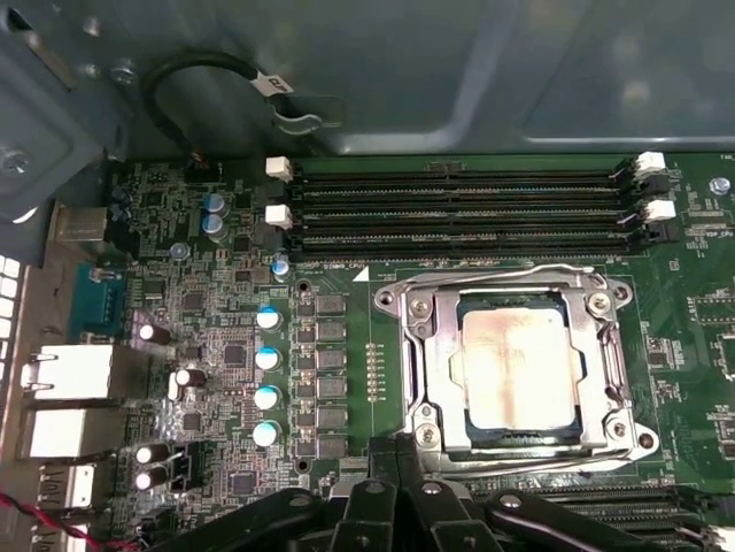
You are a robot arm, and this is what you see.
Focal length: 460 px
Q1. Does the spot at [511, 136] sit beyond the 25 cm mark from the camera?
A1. No

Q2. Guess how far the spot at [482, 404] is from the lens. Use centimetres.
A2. 16 cm

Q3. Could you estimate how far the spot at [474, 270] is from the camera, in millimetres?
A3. 181 mm

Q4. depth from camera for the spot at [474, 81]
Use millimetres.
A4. 155 mm

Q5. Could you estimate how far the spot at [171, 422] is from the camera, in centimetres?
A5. 17 cm

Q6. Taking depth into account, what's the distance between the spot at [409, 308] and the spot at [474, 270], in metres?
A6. 0.03 m

